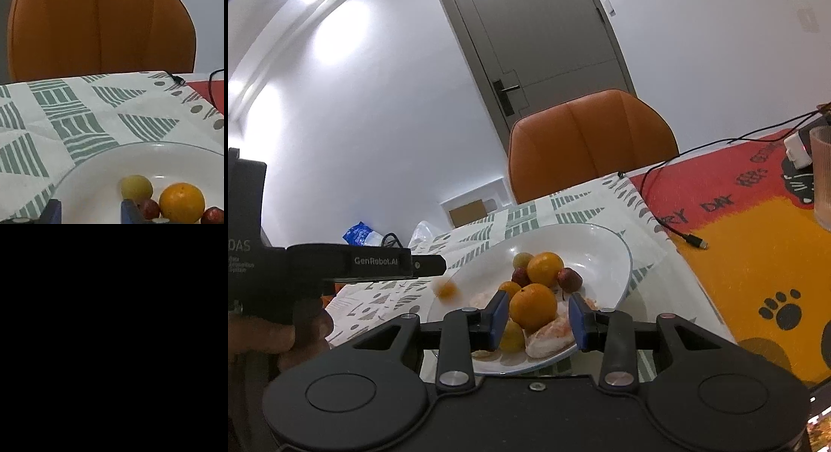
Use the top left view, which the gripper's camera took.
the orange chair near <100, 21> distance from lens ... 73.4 cm
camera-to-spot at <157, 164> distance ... 28.7 cm
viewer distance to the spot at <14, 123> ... 35.9 cm
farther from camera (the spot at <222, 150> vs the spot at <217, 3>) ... the spot at <217, 3>
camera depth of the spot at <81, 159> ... 31.9 cm
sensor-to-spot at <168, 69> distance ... 78.6 cm
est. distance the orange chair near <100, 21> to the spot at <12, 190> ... 54.6 cm
